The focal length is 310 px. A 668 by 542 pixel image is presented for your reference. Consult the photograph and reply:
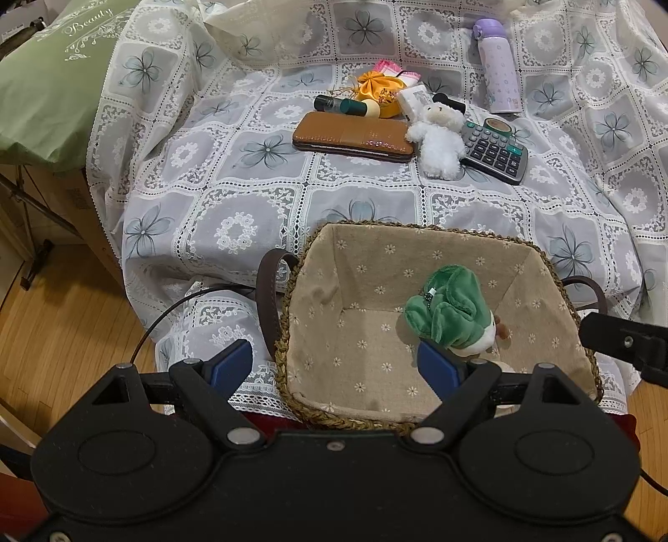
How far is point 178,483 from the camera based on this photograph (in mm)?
42

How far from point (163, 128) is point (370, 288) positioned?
0.381 m

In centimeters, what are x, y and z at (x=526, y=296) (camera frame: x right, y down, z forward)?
(19.2, 2.4, 27.4)

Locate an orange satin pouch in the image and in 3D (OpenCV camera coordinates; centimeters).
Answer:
(376, 90), at (5.9, -27.5, 41.0)

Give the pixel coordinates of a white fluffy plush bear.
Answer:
(439, 140)

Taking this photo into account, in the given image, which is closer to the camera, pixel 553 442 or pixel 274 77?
pixel 553 442

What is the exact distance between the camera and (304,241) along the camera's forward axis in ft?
0.963

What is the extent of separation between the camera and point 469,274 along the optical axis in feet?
0.855

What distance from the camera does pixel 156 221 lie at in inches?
12.43

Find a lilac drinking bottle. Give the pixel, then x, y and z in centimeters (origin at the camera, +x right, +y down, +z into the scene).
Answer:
[499, 67], at (28.7, -36.2, 40.5)

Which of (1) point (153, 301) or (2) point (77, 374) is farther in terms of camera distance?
(2) point (77, 374)

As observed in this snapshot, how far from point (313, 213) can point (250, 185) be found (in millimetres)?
93

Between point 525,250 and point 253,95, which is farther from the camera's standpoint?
point 253,95

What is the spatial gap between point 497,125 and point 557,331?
347 millimetres

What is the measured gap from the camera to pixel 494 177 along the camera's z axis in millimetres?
342

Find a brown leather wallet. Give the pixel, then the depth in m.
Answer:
(353, 136), 0.363 m

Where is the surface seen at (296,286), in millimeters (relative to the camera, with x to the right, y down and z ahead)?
(-30, 10, 228)

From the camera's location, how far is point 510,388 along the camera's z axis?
0.274 ft

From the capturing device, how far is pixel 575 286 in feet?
0.894

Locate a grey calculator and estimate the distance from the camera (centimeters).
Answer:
(497,152), 36.1 centimeters

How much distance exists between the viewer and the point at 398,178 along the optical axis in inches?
13.07

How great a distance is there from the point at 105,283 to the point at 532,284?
1.288m

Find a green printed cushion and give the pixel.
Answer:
[54,84]
